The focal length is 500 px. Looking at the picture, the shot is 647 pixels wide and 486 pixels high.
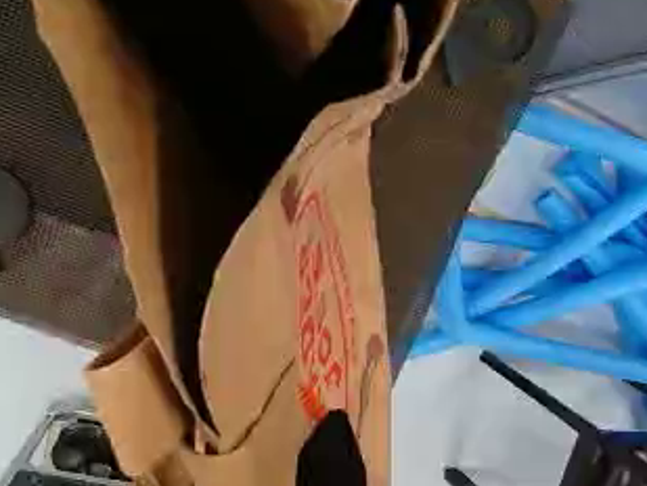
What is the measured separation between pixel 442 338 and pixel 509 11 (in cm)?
83.0

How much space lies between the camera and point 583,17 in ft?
2.75

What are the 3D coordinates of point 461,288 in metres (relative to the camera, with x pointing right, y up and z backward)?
(0.304, -0.105, -1.136)

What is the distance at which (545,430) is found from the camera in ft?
4.74

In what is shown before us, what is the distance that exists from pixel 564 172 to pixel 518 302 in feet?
1.04

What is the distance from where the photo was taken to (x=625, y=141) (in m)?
1.09

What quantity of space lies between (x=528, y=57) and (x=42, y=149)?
1.585ft

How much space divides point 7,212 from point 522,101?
20.48 inches

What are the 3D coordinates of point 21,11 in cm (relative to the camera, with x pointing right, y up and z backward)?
(-26.9, 20.5, -45.0)

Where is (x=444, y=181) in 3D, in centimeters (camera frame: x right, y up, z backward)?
(12.5, 6.1, -54.5)

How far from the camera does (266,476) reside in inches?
4.82

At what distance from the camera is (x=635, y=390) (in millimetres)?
1477

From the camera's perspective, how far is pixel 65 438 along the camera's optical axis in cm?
101.9

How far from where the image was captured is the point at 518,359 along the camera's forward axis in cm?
138.6

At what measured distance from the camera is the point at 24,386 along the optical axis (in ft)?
3.64

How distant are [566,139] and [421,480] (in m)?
0.95

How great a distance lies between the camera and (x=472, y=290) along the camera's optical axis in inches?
47.70

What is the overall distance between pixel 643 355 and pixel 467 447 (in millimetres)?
515
